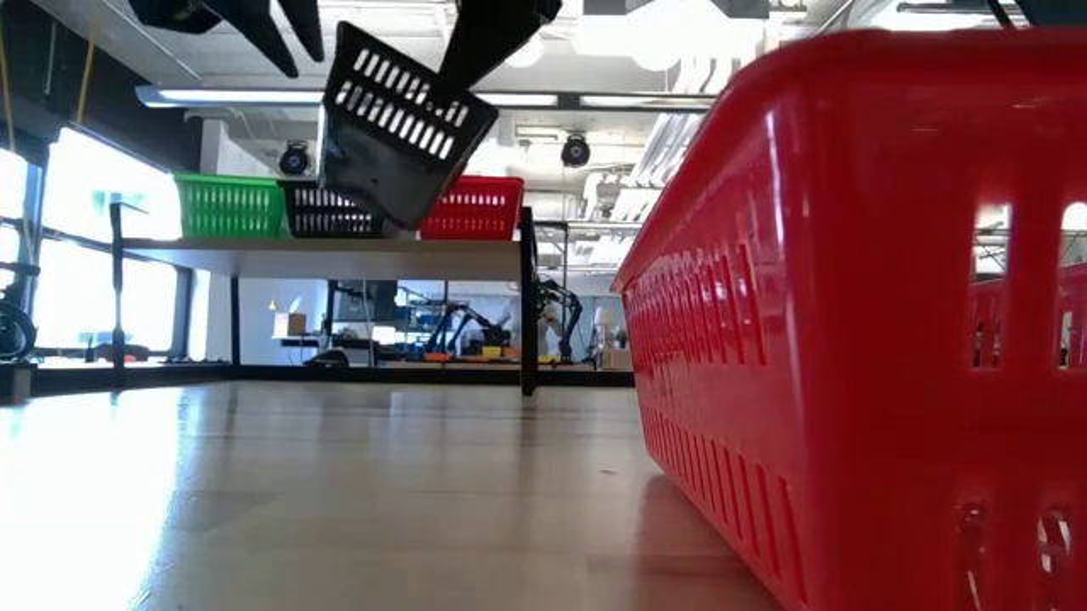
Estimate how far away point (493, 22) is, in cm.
34.6
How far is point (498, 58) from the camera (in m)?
0.350
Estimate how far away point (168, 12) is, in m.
0.425
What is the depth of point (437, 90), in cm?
35.9
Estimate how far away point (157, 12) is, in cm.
40.2
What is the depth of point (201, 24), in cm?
45.3
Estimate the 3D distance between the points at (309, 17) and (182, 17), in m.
0.123
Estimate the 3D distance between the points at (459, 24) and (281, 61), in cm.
16.3
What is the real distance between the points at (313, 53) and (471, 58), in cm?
14.0
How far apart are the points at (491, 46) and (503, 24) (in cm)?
1.5
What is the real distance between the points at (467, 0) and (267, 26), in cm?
18.4
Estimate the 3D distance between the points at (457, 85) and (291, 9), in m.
0.144
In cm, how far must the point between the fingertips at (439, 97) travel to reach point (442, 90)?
0.7
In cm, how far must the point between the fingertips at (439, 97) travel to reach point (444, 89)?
0.8
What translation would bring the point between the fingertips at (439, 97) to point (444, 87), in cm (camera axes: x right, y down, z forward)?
0.5, -0.4, -0.7
